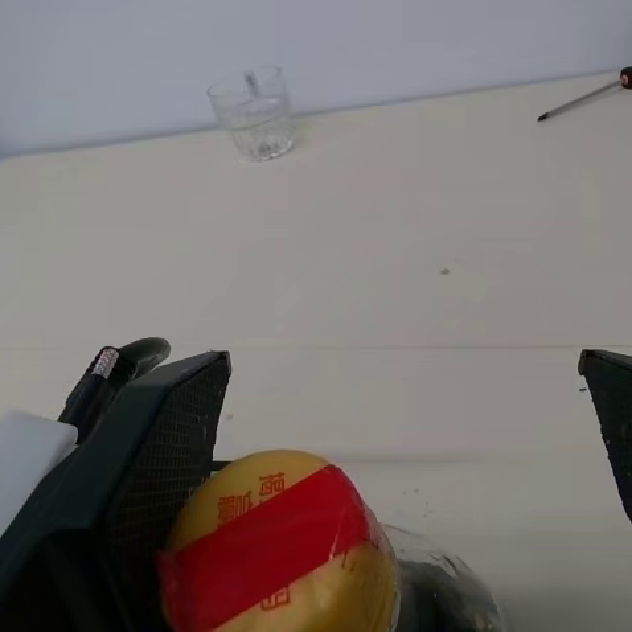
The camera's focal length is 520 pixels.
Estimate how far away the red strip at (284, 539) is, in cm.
6.5
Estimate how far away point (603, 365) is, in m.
0.095
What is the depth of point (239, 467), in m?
0.074
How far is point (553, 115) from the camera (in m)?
0.466
